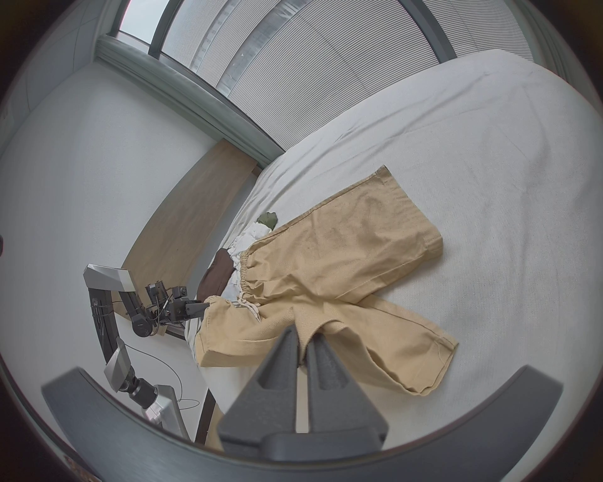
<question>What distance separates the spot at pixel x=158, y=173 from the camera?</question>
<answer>It's roughly 0.865 m from the lens.</answer>
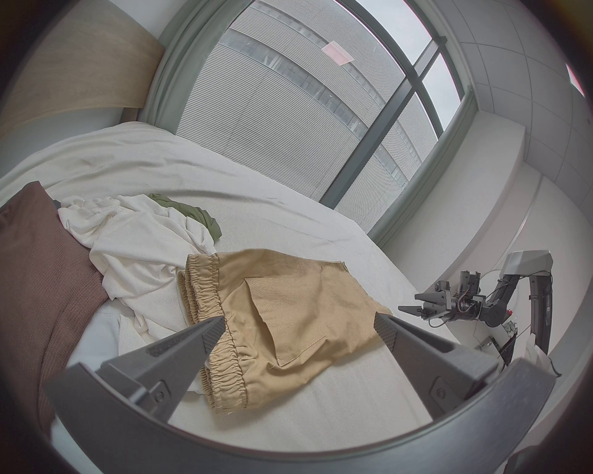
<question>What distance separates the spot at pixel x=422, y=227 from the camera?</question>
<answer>It's roughly 1.621 m from the lens.</answer>
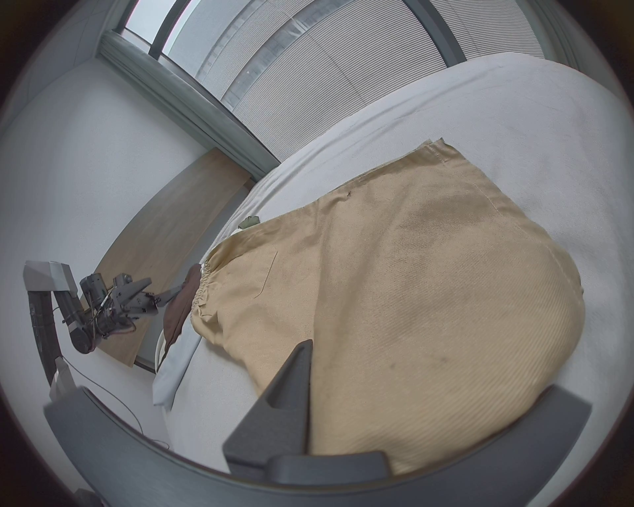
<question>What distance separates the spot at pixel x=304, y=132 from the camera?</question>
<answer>It's roughly 1.038 m from the lens.</answer>
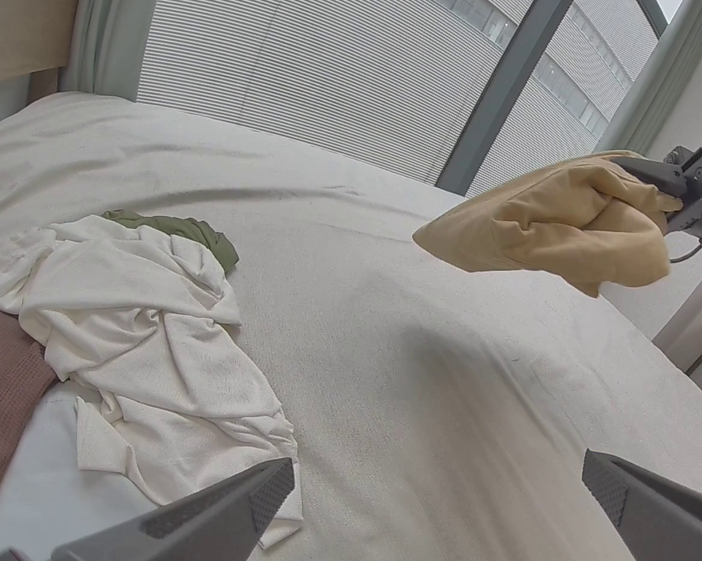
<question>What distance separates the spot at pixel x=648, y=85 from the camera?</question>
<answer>It's roughly 1.038 m from the lens.</answer>
